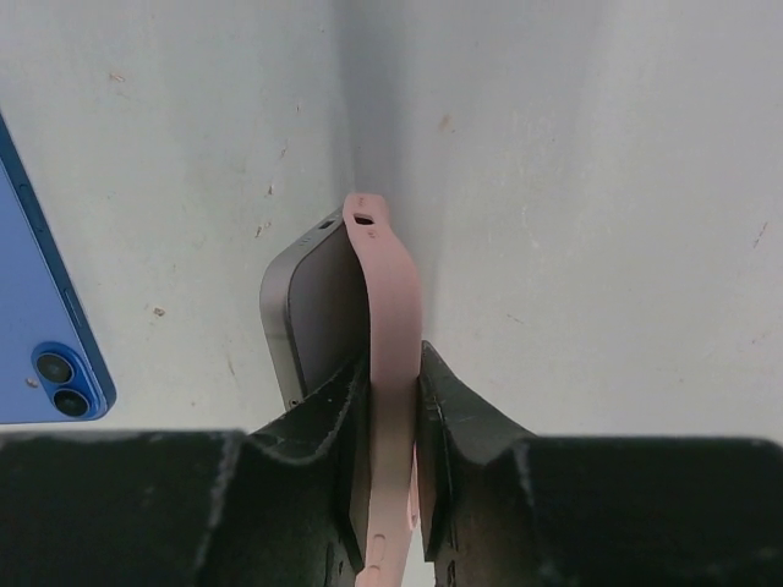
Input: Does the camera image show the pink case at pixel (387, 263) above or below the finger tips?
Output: above
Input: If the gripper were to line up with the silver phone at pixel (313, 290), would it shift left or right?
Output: left
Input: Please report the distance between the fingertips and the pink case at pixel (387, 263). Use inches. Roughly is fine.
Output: about 2 inches
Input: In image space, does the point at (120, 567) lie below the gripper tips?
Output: yes
